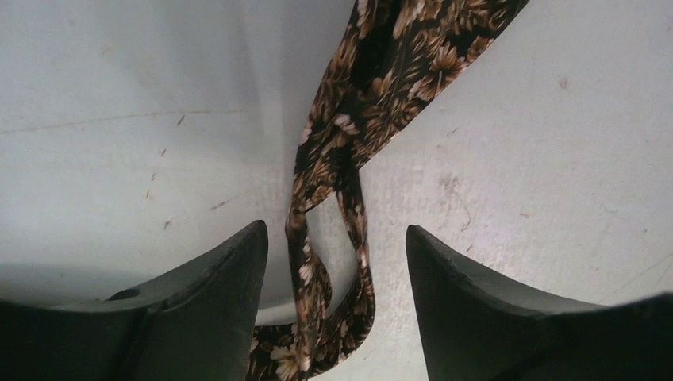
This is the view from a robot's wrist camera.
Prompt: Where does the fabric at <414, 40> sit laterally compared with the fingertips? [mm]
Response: The sideways correction needed to align the end effector with the fabric at <414, 40> is 31 mm to the right.

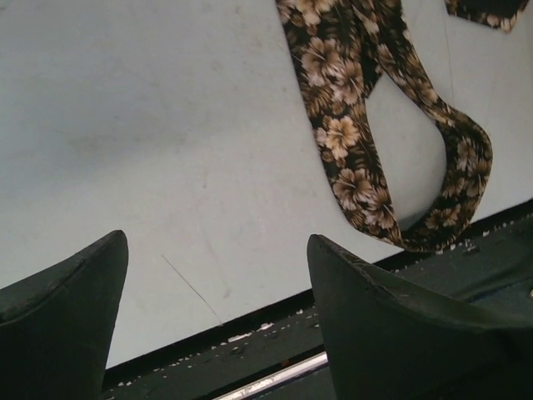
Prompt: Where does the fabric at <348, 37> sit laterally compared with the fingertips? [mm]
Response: The sideways correction needed to align the end effector with the fabric at <348, 37> is 93 mm to the right.

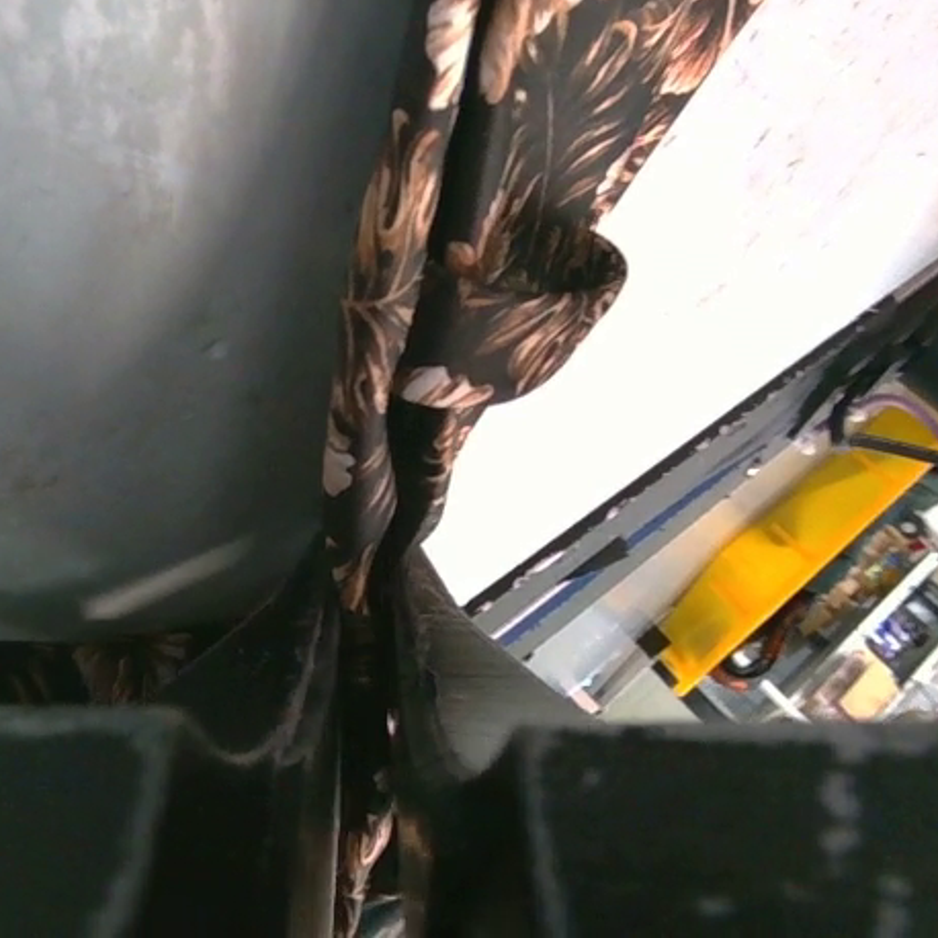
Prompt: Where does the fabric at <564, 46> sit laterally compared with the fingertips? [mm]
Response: The sideways correction needed to align the end effector with the fabric at <564, 46> is 20 mm to the right.

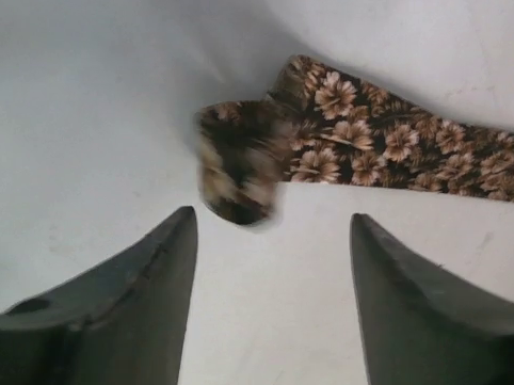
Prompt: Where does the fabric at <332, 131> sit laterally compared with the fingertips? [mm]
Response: The sideways correction needed to align the end effector with the fabric at <332, 131> is 29 mm to the right.

